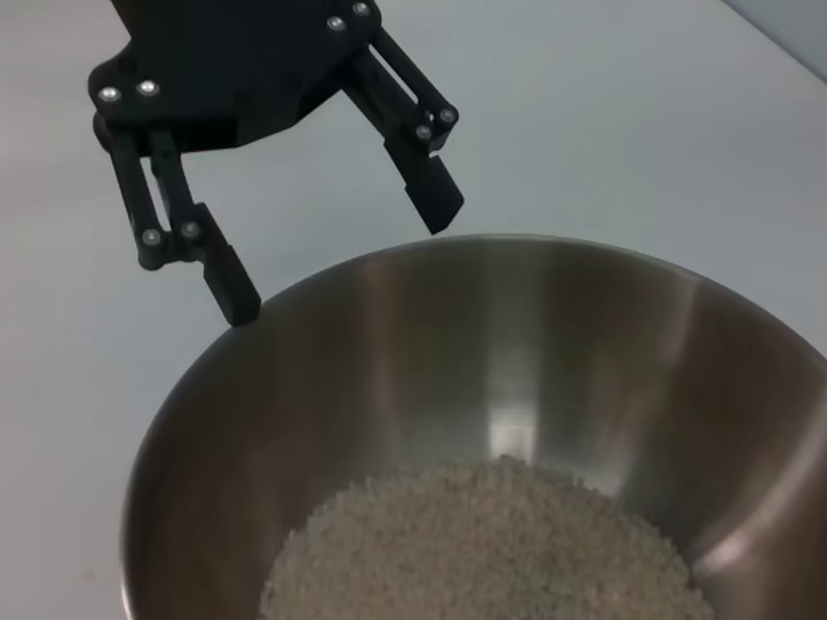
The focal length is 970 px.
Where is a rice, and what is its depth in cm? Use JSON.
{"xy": [500, 561], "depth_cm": 35.1}
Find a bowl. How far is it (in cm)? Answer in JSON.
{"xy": [600, 364], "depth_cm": 38.4}
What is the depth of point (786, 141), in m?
0.588
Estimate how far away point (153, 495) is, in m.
0.300
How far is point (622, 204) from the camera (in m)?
0.536
